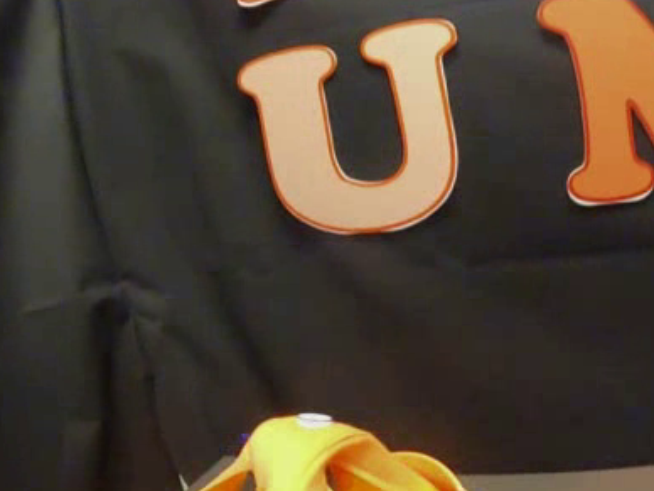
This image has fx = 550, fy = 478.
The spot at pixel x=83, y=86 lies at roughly 87.9 centimeters from the camera.
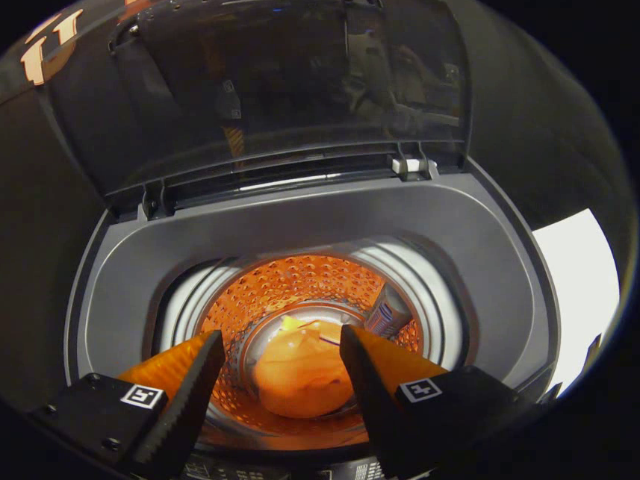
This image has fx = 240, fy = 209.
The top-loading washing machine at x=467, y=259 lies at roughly 18.5 centimeters from the camera.
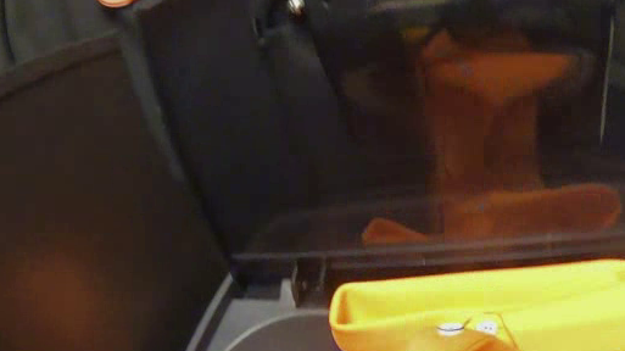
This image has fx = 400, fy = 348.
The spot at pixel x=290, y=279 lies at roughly 28.5 centimeters from the camera.
